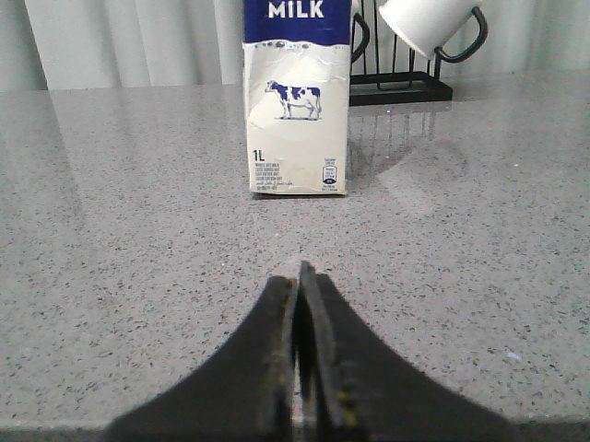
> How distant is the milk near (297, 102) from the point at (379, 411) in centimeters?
About 26.9 centimetres
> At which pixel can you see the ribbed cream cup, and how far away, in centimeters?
I don't see a ribbed cream cup.
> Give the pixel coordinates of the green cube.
I don't see the green cube anywhere in the frame.
